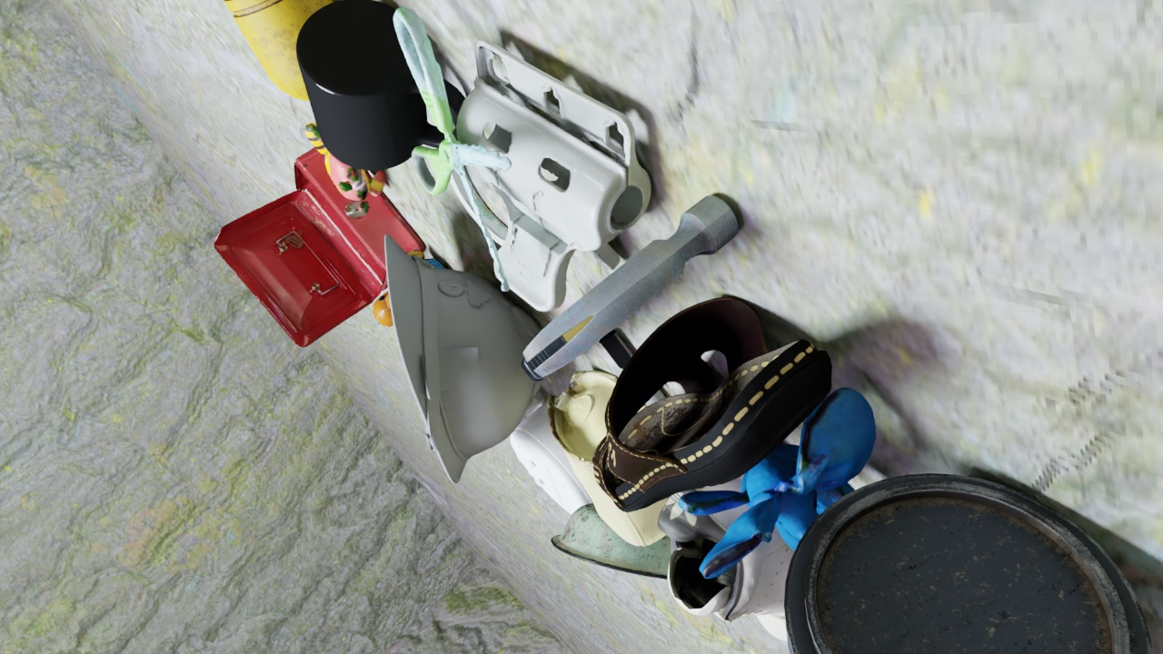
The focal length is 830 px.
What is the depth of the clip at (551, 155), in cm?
48.3
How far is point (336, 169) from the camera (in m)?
0.79
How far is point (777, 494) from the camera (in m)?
0.42
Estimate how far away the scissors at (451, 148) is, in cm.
48.3
